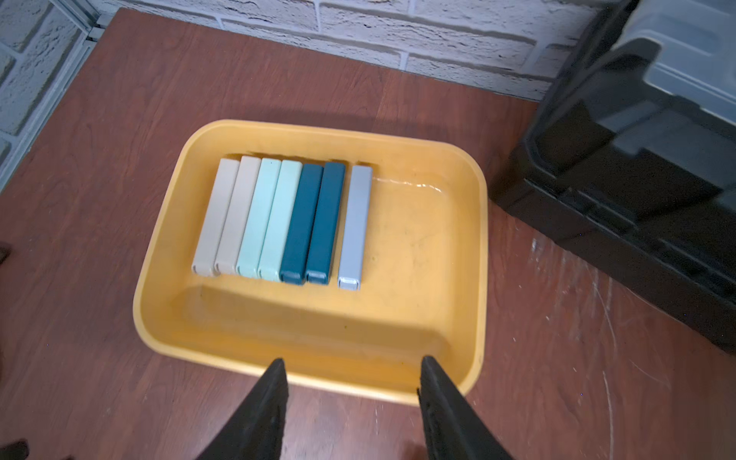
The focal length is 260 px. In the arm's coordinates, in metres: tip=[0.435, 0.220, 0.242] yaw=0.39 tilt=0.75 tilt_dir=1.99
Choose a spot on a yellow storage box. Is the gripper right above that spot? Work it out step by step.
Yellow storage box: pixel (318, 350)
Spot straight below the gripper: (363, 328)
Offset right in the picture ~ -0.054 m
Offset up in the picture ~ -0.024 m
Picture right, in the arm's axes = (cos(yaw), sin(yaw)) = (cos(0.39), sin(0.39)) = (0.925, 0.380)
Picture up, in the arm's axes = (-sin(yaw), cos(yaw)) = (-0.380, 0.925)
Move = offset right * picture right + offset up * picture up = -0.054 * (0.925, 0.380) + (-0.024) * (-0.380, 0.925) = (-0.041, -0.043) m
Target = tip + move = (0.435, 0.220) + (-0.041, -0.043) = (0.394, 0.177) m
Distance to move = sqrt((-0.041)**2 + (-0.043)**2) = 0.059 m
Lined up (within 0.02 m)? 0.059 >= 0.02, so no
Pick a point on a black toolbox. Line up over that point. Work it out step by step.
Black toolbox: pixel (637, 160)
Spot straight below the gripper: (363, 328)
Offset right in the picture ~ 0.198 m
Offset up in the picture ~ 0.119 m
Picture right, in the arm's axes = (cos(yaw), sin(yaw)) = (cos(0.39), sin(0.39)) = (0.925, 0.380)
Picture up, in the arm's axes = (-sin(yaw), cos(yaw)) = (-0.380, 0.925)
Move = offset right * picture right + offset up * picture up = 0.198 * (0.925, 0.380) + 0.119 * (-0.380, 0.925) = (0.138, 0.185) m
Target = tip + move = (0.435, 0.220) + (0.138, 0.185) = (0.573, 0.405) m
Distance to move = sqrt(0.138**2 + 0.185**2) = 0.231 m
Already lined up (within 0.02 m)? 0.231 >= 0.02, so no
